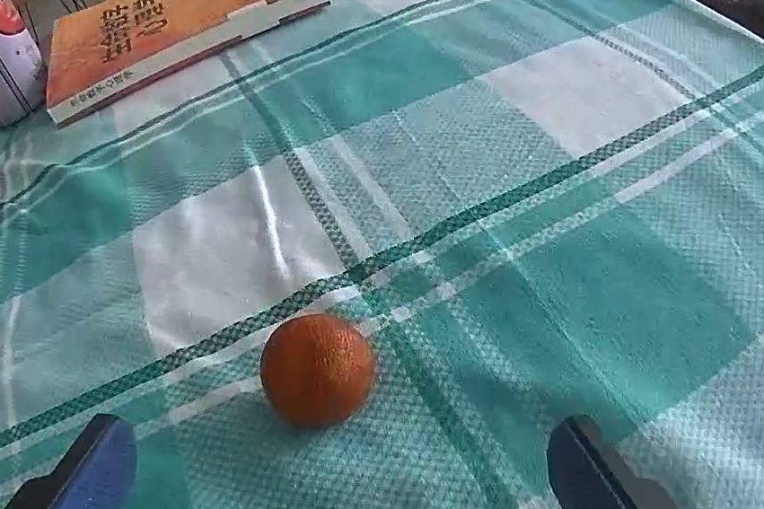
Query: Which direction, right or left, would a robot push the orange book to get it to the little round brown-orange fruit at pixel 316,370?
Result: Right.
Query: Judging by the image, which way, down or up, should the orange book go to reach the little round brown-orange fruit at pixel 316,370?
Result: Down.
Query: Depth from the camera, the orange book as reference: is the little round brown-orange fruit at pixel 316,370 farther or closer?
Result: Closer.
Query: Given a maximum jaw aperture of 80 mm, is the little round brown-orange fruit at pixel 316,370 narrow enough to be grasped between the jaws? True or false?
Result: True.
